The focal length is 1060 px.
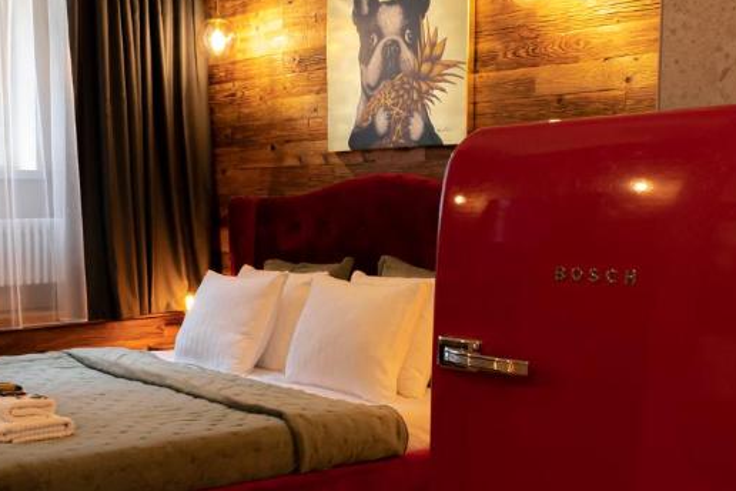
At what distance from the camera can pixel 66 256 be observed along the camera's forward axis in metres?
4.68

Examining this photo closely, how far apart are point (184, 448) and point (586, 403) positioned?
64.5 inches

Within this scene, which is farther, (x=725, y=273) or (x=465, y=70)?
(x=465, y=70)

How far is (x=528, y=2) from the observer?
3847 millimetres

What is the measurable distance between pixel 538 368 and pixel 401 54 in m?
2.92

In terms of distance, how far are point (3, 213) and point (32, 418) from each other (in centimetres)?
189

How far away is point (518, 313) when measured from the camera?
1.56 m

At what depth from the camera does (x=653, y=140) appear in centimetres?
143

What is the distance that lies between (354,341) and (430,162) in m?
0.96

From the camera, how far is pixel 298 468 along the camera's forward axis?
3072mm

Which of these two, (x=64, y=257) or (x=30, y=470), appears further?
(x=64, y=257)

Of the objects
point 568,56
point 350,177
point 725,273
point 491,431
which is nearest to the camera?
point 725,273

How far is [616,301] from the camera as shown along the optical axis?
1435 millimetres

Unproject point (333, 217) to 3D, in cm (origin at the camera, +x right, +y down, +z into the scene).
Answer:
(-15, -11, 444)

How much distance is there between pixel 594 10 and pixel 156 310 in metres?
2.43

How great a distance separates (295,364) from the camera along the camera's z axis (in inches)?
148

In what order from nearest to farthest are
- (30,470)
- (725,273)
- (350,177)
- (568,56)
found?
(725,273) → (30,470) → (568,56) → (350,177)

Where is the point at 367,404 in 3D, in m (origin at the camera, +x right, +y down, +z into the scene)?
(0.00, 0.51, 3.40)

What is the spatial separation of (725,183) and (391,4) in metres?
3.10

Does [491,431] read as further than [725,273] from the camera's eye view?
Yes

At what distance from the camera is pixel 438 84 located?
4137mm

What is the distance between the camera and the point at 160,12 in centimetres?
496

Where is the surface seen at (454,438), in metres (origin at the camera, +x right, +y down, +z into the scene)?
(0.13, 0.30, 1.63)
